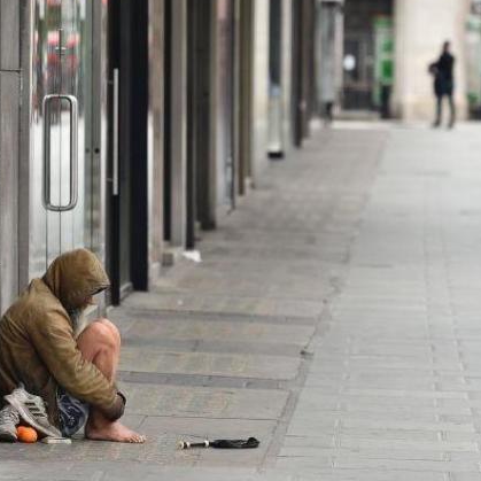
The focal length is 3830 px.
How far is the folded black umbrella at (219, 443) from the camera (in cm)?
1544.5
